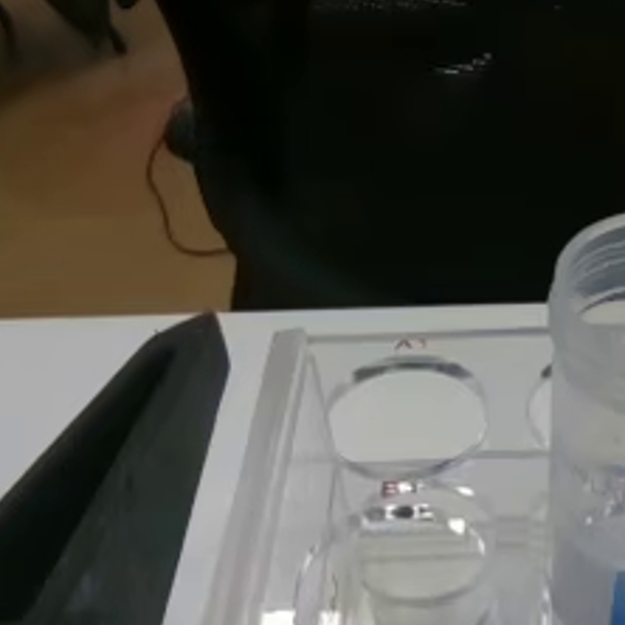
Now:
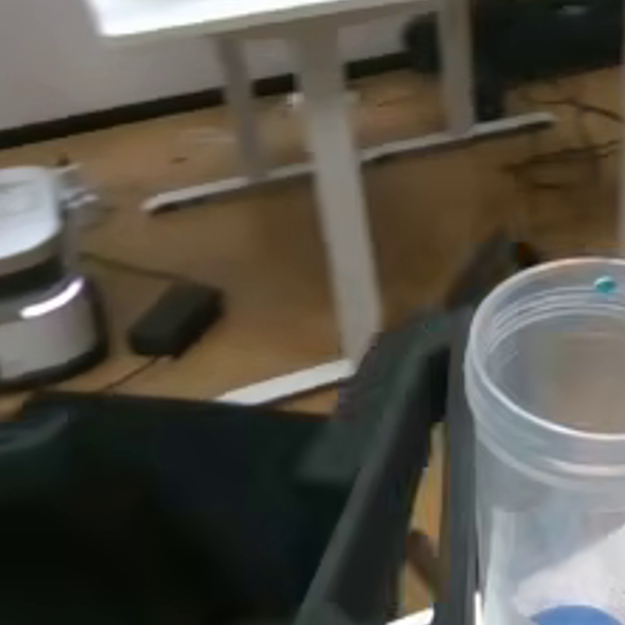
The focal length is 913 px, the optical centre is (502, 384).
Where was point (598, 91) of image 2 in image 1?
out of view
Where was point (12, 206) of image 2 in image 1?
out of view
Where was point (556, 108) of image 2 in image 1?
out of view
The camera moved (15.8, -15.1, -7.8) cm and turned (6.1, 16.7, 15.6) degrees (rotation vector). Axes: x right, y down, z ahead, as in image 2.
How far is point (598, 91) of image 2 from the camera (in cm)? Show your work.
In image 1: out of view, so can't triangulate
Depth by eye ≈ 288.4 cm
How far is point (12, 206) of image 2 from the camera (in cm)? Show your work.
In image 1: out of view, so can't triangulate
Depth by eye ≈ 174.7 cm
